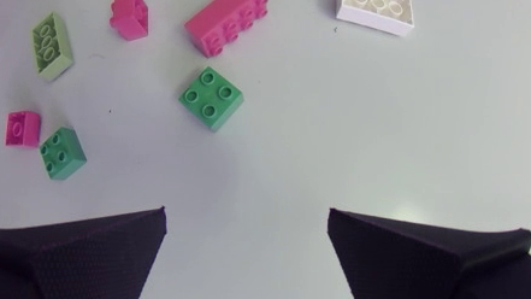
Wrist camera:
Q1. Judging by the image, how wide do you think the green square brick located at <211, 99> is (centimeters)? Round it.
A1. Somewhere near 3 centimeters.

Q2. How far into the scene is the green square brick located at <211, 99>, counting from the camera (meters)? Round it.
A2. About 0.18 meters.

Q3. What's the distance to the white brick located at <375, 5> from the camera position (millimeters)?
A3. Around 183 millimeters.

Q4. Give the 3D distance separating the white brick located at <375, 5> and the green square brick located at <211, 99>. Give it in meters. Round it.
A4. The distance is about 0.15 meters.

